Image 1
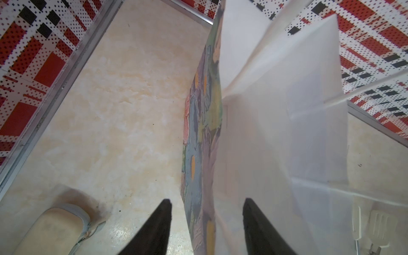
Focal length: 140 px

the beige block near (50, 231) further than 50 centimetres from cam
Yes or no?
no
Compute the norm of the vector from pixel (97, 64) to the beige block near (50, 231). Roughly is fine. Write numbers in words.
thirty-one centimetres
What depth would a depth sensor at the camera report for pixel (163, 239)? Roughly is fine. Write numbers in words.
eight centimetres
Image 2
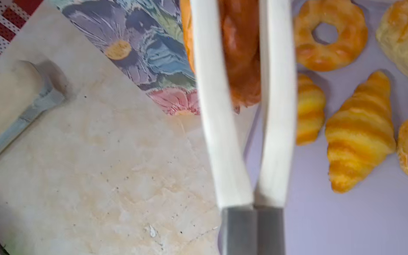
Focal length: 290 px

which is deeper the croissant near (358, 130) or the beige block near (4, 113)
the beige block
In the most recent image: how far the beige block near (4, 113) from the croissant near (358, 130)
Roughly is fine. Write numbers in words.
forty-nine centimetres
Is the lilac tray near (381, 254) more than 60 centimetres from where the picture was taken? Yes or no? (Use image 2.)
no
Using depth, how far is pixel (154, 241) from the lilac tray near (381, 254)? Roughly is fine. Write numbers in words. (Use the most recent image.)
twenty-nine centimetres
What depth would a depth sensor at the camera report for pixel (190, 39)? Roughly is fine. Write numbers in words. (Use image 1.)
thirty-eight centimetres
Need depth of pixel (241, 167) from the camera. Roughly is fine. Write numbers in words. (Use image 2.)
six centimetres
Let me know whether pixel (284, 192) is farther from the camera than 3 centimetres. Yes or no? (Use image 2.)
yes
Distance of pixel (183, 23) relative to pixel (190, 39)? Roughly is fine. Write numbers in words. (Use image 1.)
five centimetres
